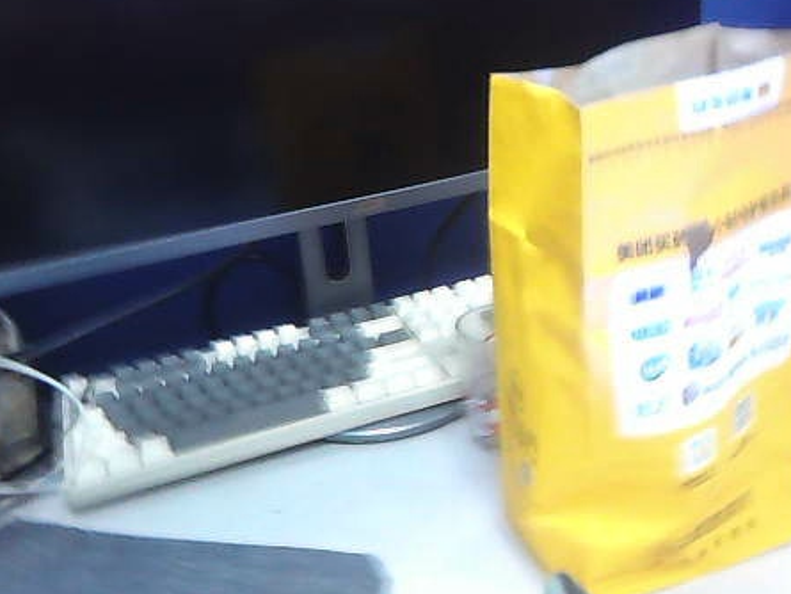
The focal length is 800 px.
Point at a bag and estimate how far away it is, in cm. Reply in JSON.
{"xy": [669, 294], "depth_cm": 36.9}
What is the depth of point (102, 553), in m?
0.500
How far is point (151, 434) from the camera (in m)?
0.628
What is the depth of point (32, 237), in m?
0.559
